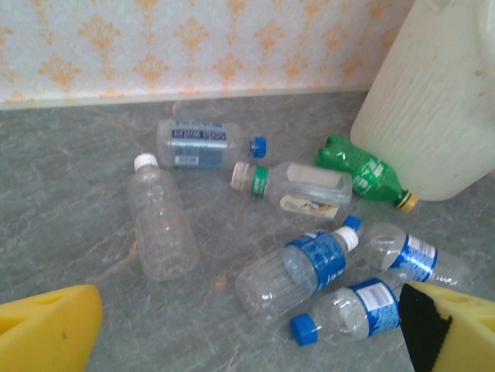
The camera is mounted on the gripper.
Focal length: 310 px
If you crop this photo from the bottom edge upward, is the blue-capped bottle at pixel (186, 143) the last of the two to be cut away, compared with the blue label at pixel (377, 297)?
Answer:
yes
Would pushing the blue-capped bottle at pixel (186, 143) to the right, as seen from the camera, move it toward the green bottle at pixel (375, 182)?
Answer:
yes
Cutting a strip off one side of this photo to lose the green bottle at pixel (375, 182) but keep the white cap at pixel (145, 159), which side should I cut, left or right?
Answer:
right
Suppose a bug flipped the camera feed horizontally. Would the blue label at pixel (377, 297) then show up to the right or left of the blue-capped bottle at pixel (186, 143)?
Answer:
left
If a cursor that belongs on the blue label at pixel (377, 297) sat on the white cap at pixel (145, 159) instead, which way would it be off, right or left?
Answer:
left
